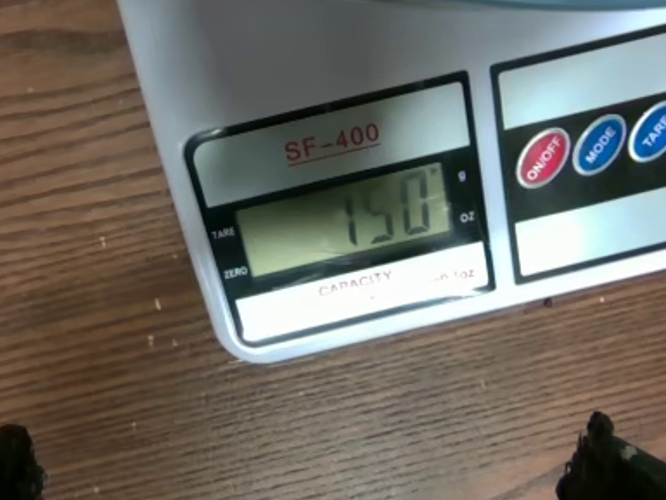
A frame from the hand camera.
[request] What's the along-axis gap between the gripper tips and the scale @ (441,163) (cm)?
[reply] 6.3 cm
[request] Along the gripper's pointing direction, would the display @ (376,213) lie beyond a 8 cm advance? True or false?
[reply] false
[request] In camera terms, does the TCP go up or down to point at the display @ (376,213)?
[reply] up
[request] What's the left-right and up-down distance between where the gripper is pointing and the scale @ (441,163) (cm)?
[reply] 3.2 cm right / 3.4 cm up
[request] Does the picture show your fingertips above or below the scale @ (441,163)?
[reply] below
